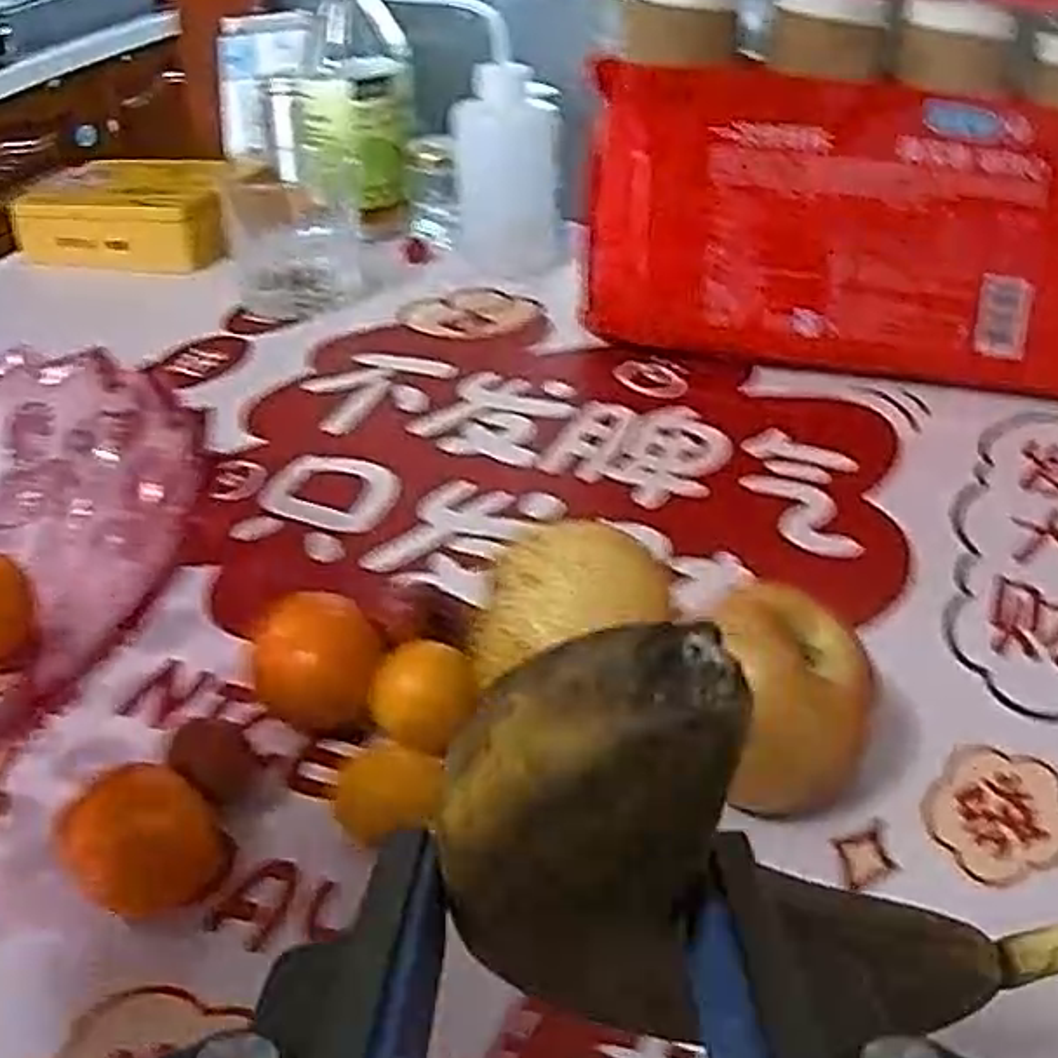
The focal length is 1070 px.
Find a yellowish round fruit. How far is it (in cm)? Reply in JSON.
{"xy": [564, 580], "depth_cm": 31.1}
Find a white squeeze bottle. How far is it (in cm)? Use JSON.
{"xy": [507, 133], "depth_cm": 59.6}
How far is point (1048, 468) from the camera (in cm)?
47.5
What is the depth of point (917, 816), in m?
0.32
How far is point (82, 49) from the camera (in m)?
1.50
